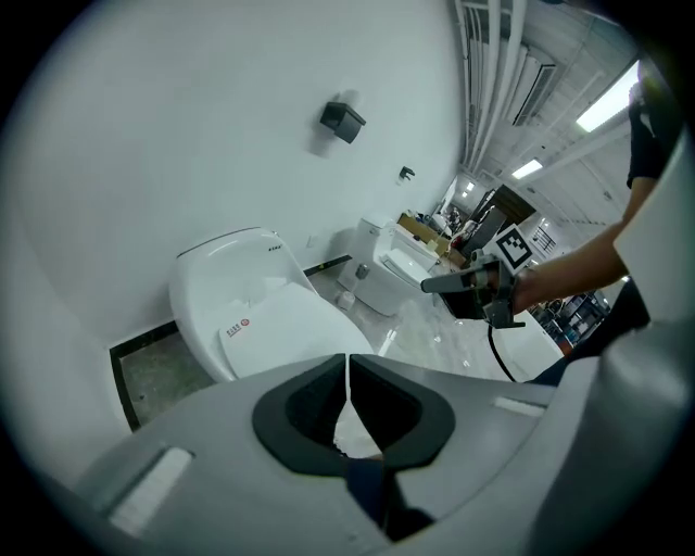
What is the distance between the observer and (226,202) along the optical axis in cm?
50.7

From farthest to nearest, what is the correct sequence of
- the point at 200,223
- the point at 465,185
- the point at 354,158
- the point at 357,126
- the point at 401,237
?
the point at 465,185
the point at 401,237
the point at 354,158
the point at 357,126
the point at 200,223

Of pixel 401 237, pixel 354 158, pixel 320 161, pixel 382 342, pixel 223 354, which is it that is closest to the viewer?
pixel 223 354

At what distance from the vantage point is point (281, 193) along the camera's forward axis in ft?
2.242

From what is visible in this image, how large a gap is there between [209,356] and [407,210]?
106.55 inches

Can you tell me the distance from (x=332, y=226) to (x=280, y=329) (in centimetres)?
91.6

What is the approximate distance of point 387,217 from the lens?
1.194 metres

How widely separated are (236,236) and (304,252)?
2.433ft

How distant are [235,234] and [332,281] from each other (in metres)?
1.077

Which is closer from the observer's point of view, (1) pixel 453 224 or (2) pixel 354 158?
(2) pixel 354 158

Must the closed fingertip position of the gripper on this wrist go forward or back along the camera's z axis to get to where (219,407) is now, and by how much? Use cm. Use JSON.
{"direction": "back", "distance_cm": 6.5}

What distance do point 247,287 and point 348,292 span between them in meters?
0.851

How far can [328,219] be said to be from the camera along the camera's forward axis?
1.089 meters

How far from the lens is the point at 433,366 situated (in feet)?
3.613

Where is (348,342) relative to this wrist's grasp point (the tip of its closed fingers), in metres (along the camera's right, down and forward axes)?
(-0.003, 0.163, 0.394)

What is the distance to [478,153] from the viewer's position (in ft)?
8.239

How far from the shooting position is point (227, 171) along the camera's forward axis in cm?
43.7

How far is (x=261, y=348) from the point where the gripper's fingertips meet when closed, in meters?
0.363

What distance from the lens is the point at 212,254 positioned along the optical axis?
0.317 m

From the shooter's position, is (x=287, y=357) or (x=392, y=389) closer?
(x=392, y=389)

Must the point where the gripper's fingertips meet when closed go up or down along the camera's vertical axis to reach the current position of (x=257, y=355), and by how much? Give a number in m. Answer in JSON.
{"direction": "down", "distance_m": 0.144}

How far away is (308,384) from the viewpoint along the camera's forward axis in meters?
0.070

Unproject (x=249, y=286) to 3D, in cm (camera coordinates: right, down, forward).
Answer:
(-29.9, 3.4, 46.2)

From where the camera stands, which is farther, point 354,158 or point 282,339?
point 354,158

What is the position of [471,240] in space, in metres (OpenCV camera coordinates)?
(3.629, -1.007, 4.017)

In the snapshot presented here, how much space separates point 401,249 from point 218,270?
1.793m

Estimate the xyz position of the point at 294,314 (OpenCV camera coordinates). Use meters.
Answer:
(-0.160, 0.122, 0.489)
